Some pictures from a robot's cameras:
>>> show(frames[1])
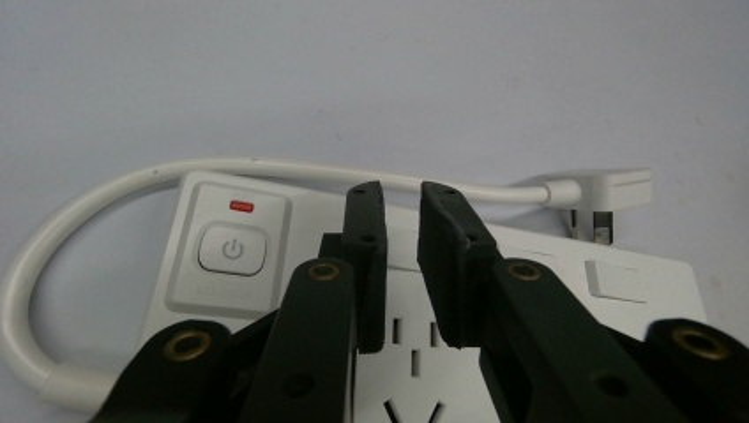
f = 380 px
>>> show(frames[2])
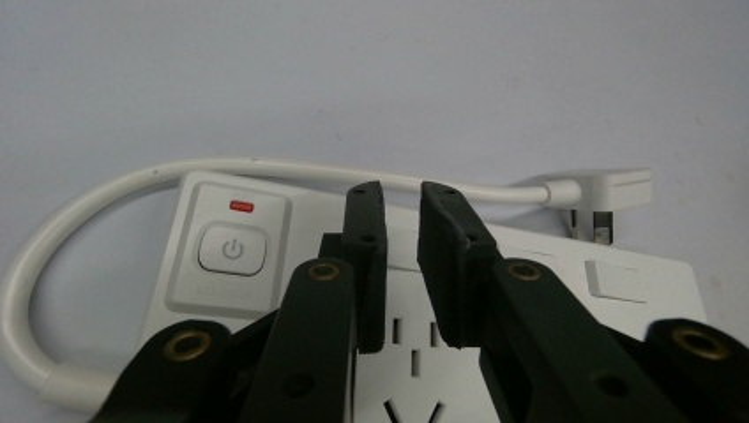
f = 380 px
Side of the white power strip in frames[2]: left.
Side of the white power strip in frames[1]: left.
